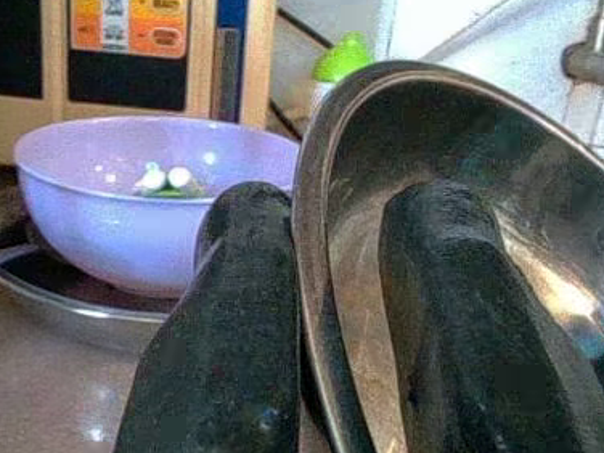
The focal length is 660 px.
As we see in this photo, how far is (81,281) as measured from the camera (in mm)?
287

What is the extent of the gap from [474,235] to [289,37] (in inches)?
18.61

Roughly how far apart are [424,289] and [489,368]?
0.016 m

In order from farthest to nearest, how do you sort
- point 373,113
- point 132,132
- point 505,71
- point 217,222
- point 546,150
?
point 505,71 → point 132,132 → point 546,150 → point 373,113 → point 217,222

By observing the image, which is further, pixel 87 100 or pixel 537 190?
pixel 87 100

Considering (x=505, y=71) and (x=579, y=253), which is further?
(x=505, y=71)

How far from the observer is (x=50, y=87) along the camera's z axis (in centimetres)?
38.0

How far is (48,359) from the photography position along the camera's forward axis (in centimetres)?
26.0

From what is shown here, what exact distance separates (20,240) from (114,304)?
58mm

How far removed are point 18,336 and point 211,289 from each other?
228 mm

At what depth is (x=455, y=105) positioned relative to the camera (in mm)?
168

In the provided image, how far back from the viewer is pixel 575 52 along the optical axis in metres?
0.526

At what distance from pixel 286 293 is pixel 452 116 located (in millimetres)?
112

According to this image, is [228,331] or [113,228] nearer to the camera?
[228,331]

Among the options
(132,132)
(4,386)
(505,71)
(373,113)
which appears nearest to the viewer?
(373,113)

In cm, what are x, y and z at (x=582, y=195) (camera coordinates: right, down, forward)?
(8.7, -1.0, 20.0)

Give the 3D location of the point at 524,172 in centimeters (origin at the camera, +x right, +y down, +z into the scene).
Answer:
(6.7, -1.6, 19.5)

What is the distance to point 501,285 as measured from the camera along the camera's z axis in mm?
73

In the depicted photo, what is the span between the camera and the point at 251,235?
8.3 centimetres

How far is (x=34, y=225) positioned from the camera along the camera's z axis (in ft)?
0.986

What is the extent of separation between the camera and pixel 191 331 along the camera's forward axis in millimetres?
68

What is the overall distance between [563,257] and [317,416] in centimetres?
15.7

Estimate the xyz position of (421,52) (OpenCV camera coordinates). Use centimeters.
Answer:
(10.2, -14.9, 54.1)
